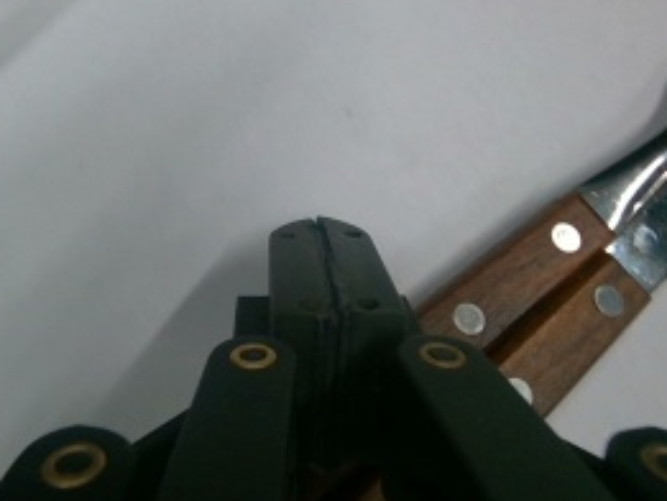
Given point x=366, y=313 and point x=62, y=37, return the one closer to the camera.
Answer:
Point x=366, y=313
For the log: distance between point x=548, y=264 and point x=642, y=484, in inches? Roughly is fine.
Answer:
3 in
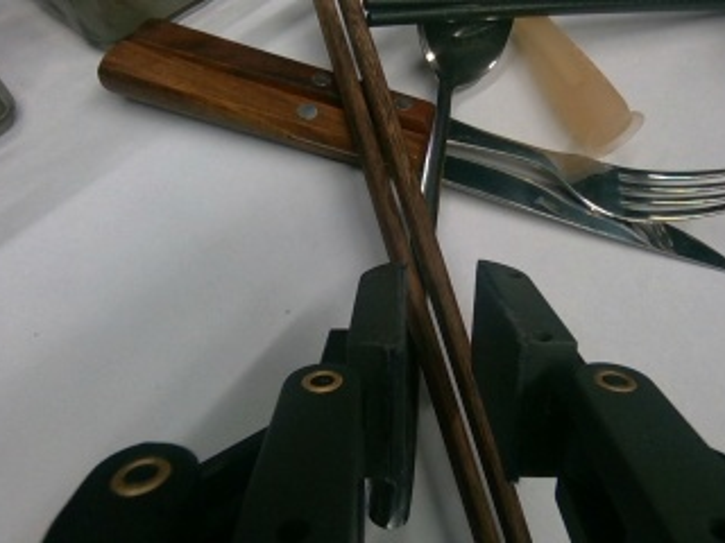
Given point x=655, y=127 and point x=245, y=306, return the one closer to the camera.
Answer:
Point x=245, y=306
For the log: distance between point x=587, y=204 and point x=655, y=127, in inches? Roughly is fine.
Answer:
2 in
